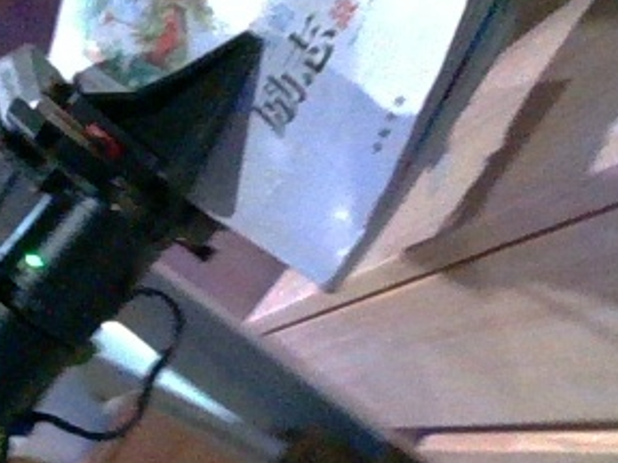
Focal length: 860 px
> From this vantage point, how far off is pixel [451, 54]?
336 millimetres.
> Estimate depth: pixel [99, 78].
373 millimetres.
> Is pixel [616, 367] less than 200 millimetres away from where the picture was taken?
No.
